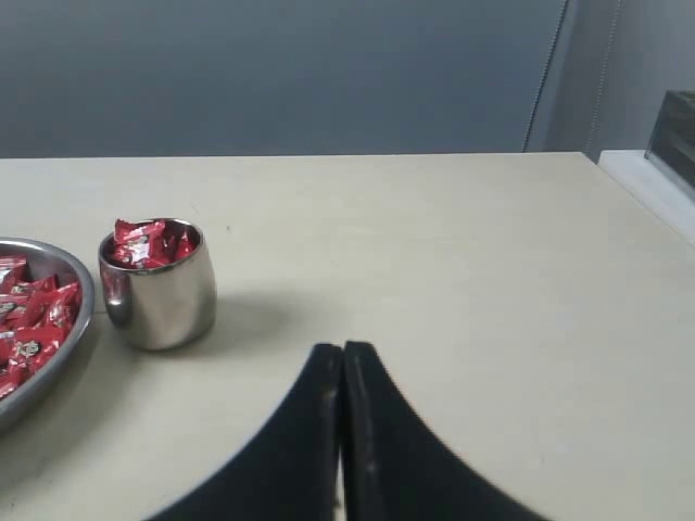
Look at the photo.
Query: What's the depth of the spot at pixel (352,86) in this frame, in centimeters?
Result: 90.9 centimeters
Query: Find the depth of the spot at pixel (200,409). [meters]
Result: 0.339 meters
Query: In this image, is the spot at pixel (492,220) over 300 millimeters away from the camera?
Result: yep
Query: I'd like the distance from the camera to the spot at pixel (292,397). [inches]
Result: 3.6 inches
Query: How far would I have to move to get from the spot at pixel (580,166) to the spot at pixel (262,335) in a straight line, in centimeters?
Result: 46.7 centimeters
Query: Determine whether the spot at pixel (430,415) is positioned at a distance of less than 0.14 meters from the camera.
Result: nope
